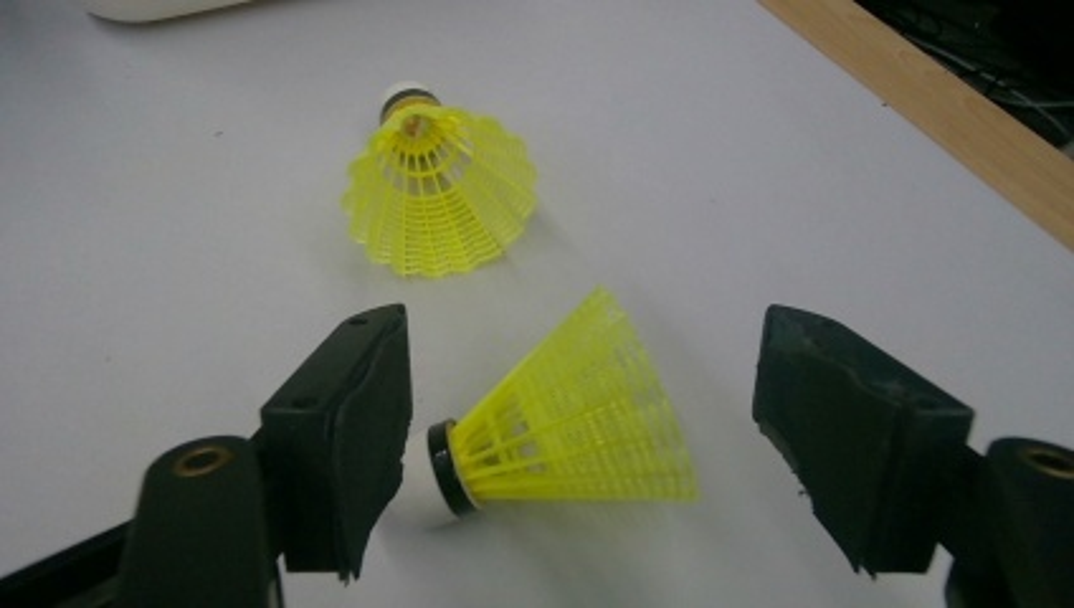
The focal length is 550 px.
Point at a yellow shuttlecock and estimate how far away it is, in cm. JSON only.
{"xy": [436, 198], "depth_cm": 20.9}
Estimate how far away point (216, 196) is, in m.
0.21
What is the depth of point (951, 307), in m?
0.22
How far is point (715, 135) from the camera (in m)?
0.26
